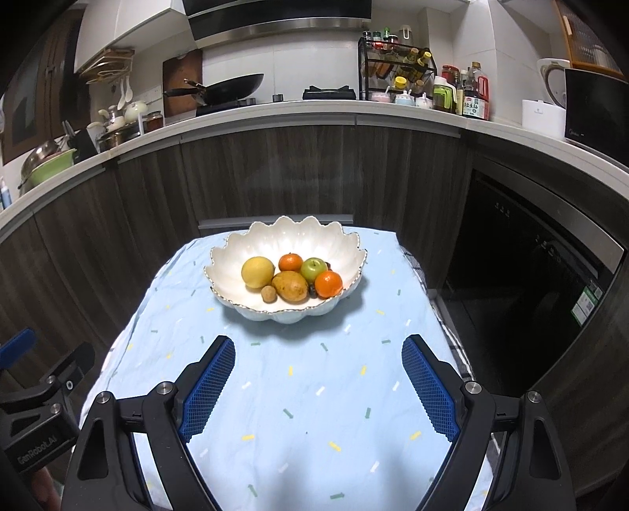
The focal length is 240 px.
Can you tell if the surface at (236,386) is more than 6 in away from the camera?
Yes.

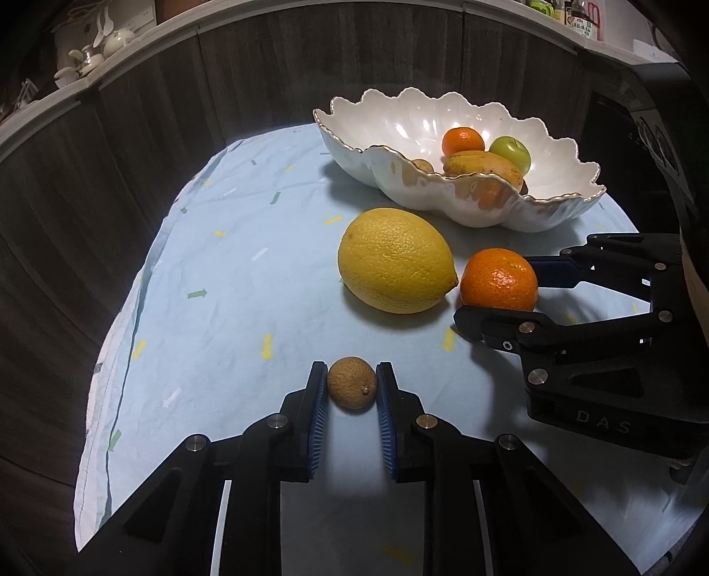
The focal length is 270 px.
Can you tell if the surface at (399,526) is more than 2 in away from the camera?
Yes.

